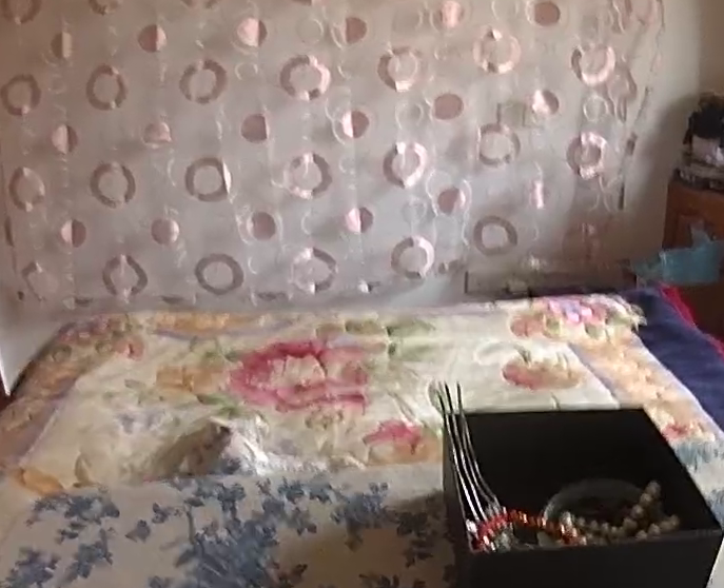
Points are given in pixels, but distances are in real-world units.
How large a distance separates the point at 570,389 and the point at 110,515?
0.910 m

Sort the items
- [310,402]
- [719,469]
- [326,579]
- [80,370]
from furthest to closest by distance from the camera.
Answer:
[80,370] → [310,402] → [719,469] → [326,579]

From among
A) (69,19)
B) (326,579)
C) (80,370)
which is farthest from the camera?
(69,19)

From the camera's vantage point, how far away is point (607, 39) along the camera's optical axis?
6.578 feet

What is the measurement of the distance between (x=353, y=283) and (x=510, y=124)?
0.753 metres

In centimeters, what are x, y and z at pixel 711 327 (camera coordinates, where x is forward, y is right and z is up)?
(180.0, 107.0, -6.6)

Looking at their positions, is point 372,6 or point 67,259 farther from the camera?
point 67,259

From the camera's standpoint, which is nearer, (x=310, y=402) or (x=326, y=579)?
(x=326, y=579)

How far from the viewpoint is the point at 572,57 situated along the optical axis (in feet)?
6.632

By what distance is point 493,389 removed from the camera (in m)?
1.137

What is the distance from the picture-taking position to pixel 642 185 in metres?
2.178

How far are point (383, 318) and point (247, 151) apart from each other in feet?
2.961

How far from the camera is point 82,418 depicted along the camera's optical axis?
3.398 feet

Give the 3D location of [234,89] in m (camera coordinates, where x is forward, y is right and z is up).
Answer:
(1.996, -0.420, 0.668)

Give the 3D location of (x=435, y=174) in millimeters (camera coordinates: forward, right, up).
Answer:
(2141, 234, 403)

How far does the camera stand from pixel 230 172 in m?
2.076

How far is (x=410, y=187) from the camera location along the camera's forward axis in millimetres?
2149

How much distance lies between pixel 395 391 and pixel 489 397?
0.168 meters

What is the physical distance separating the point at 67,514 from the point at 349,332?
102.4 cm

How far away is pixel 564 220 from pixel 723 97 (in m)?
0.742

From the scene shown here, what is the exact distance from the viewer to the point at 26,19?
1.837 metres

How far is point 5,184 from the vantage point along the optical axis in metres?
1.992

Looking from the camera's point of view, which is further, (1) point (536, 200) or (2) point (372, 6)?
(1) point (536, 200)
